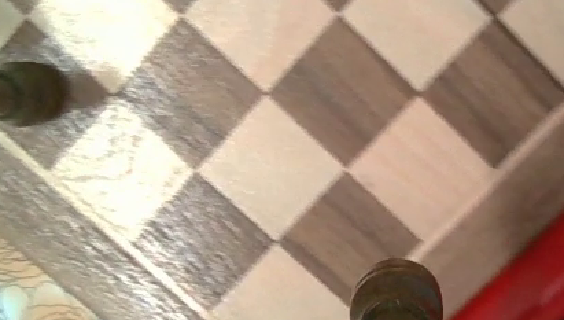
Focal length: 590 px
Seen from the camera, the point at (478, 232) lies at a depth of 6.5 in.
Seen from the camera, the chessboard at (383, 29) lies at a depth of 6.3 in.
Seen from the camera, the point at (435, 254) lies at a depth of 6.6 in.
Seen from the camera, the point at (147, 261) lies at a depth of 7.2 in.
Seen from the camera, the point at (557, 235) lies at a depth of 6.0 in.
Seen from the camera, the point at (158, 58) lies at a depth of 6.8 in.
